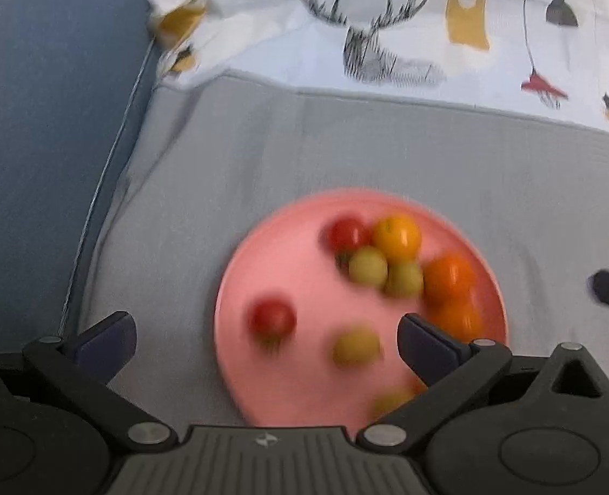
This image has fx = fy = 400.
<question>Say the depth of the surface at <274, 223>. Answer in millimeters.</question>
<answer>About 289 mm.</answer>
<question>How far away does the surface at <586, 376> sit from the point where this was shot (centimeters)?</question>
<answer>About 7.8 cm.</answer>
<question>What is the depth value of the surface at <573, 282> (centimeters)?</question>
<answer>About 29.9 cm.</answer>
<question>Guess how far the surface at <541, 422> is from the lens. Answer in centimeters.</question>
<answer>About 6.1 cm.</answer>
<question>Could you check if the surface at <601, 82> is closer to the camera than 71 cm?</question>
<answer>Yes.</answer>
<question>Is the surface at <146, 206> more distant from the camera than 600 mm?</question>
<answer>No.</answer>
